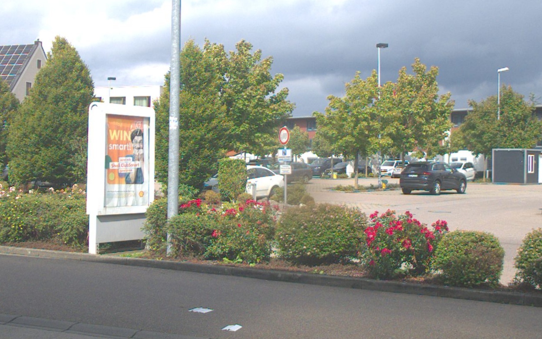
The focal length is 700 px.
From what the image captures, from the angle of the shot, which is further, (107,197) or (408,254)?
(107,197)

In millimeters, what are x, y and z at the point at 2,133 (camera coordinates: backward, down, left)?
(-36533, -1798, 14255)

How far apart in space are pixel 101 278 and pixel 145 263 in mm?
1331

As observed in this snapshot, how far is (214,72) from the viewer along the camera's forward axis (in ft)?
90.8

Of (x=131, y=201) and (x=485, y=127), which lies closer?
(x=131, y=201)

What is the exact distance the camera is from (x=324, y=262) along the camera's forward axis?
10610 millimetres

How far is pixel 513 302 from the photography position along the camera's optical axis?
8.52m

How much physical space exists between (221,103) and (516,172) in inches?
1141

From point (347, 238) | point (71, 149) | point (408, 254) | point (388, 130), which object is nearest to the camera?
point (408, 254)

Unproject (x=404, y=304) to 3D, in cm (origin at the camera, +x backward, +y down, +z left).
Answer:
(-830, 149, -155)

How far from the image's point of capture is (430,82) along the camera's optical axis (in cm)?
4379

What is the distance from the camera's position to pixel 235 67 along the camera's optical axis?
3077cm

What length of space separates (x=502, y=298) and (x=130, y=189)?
7300mm

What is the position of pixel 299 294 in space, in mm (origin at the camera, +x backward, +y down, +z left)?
(-8840, 1492, -354)

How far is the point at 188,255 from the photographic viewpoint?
11503 millimetres

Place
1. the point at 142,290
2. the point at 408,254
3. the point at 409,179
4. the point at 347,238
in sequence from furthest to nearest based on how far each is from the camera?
the point at 409,179 → the point at 347,238 → the point at 408,254 → the point at 142,290

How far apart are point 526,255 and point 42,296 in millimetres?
5951

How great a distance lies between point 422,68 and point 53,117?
22.6 m

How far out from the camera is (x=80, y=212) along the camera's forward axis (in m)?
13.6

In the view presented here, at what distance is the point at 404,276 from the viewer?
975 centimetres

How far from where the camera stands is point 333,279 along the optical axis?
31.5 feet

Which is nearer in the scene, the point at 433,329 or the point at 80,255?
the point at 433,329

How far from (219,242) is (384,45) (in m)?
32.8
